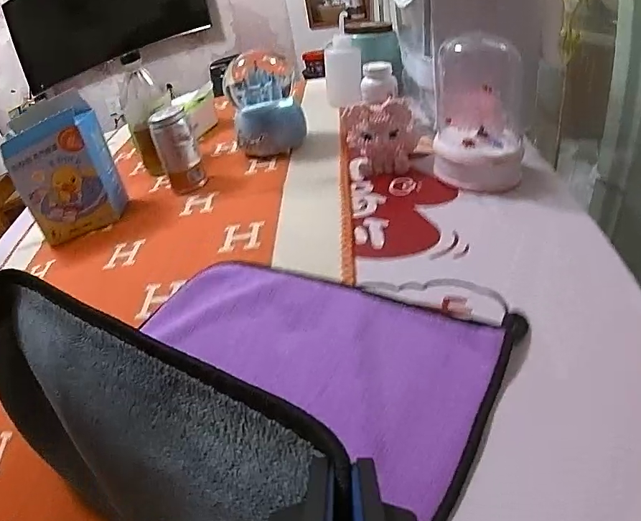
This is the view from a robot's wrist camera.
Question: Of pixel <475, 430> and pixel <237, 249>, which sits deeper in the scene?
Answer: pixel <237, 249>

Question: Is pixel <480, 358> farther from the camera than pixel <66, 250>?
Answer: no

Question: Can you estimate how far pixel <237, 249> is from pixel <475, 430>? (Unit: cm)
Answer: 29.2cm

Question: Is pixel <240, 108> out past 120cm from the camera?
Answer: no

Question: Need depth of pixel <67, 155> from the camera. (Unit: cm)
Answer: 48.4cm

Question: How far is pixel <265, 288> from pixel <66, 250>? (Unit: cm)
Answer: 34.1cm

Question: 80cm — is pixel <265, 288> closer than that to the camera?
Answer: yes

